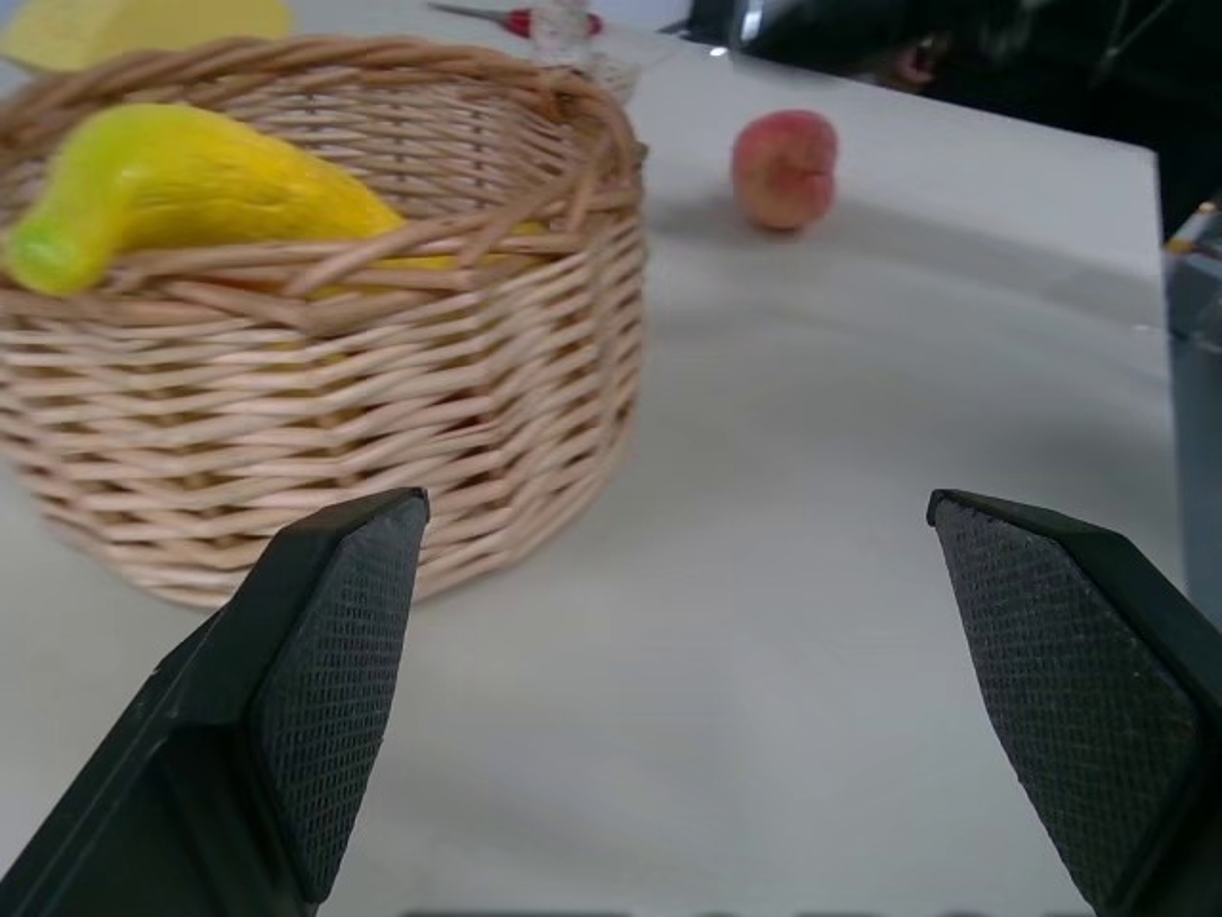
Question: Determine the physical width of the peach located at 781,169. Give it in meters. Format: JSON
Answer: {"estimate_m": 0.054}

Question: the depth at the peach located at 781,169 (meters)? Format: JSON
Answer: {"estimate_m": 0.384}

